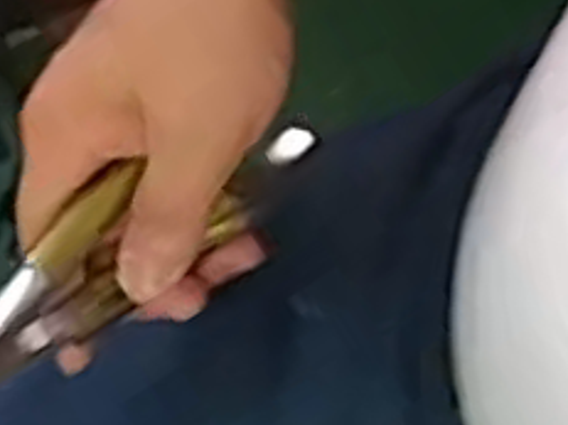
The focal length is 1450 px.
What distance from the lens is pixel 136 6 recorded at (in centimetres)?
42.8

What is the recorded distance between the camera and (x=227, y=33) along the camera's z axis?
42.9 cm

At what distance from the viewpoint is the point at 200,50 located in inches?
16.85

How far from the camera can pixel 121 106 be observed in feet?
1.389

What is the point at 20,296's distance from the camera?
0.422 m

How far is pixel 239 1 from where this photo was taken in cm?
42.9

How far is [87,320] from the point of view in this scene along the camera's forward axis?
44.7cm

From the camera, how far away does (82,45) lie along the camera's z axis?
43.3cm

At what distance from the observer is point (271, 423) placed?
459 mm

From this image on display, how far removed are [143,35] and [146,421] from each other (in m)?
0.123

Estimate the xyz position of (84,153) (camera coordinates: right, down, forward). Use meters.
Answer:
(-0.059, -0.018, 0.428)

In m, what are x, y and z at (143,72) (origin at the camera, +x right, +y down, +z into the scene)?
(-0.041, -0.041, 0.424)

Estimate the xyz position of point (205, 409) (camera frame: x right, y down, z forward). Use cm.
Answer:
(-2.5, 6.2, 45.9)
